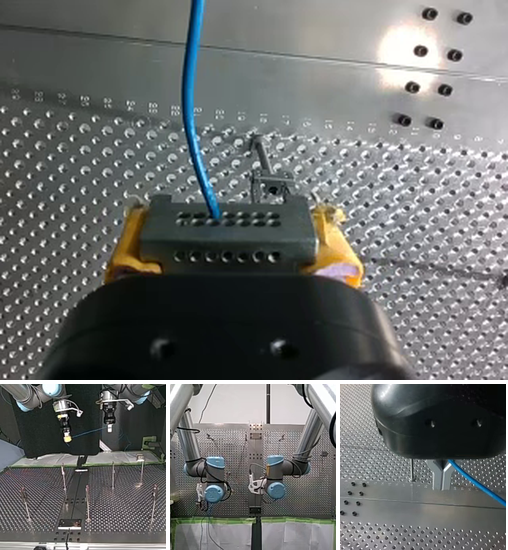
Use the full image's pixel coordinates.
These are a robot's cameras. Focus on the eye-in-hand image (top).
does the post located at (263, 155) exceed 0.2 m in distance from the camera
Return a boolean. true
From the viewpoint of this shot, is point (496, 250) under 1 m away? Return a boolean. true
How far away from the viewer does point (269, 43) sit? approximately 0.434 m
